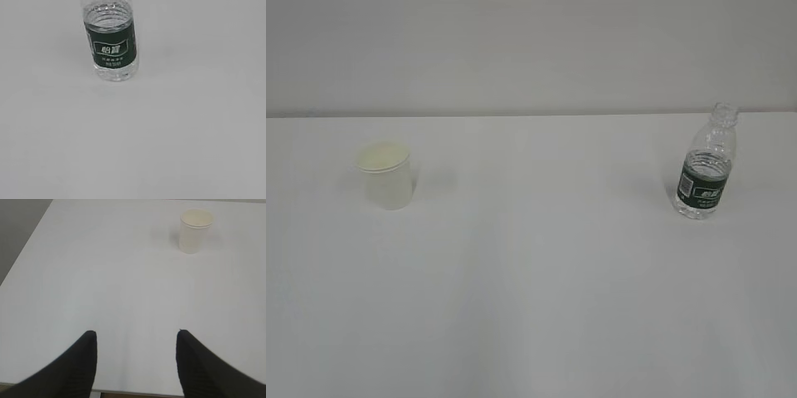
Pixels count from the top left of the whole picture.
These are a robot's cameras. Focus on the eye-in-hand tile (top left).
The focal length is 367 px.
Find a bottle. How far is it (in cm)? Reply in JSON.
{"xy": [110, 30], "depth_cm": 42.4}
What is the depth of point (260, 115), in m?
0.47
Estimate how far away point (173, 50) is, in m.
0.54
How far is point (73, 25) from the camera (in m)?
0.57
